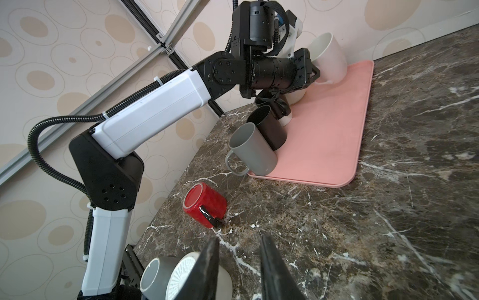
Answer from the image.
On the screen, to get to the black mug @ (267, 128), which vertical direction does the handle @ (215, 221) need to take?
Up.
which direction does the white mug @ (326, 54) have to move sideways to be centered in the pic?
Left.
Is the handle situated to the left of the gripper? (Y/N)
Y.
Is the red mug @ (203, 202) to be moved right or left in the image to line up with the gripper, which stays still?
Right.
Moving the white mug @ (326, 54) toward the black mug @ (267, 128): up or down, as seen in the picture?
Down.
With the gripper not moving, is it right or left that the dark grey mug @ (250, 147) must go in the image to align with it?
Left.
